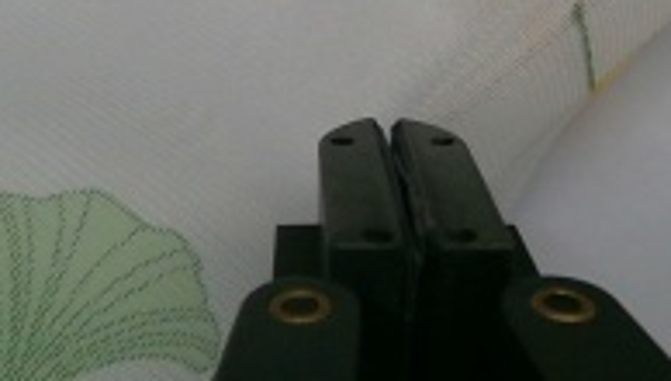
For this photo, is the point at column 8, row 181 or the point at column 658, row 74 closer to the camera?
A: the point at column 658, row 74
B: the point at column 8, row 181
B

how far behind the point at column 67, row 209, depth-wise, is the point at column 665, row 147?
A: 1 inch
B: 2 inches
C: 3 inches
A

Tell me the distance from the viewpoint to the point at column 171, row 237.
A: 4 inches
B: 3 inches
A

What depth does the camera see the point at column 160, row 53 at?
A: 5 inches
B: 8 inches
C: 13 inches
A

